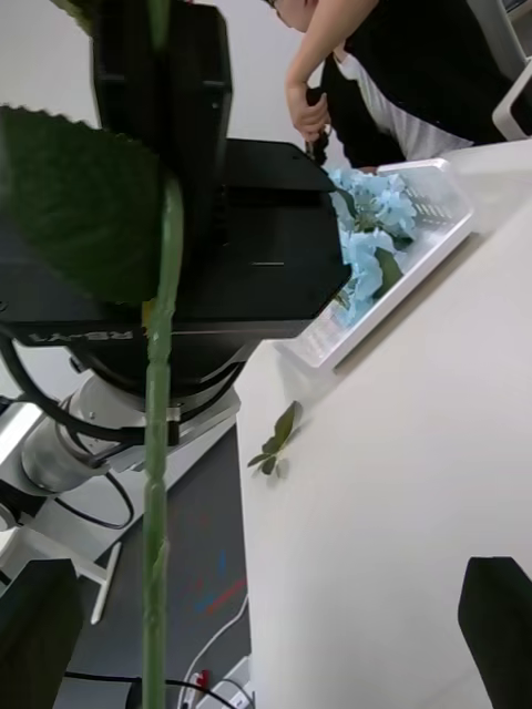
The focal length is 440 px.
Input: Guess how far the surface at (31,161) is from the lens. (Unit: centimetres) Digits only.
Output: 7.5
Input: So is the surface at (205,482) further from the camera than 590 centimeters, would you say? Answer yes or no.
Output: No.
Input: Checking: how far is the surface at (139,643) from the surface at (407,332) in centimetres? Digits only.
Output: 217.7
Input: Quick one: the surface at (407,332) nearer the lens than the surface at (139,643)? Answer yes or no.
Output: Yes.
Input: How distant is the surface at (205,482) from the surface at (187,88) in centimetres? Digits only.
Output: 273.5
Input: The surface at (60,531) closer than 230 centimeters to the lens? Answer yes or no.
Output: No.
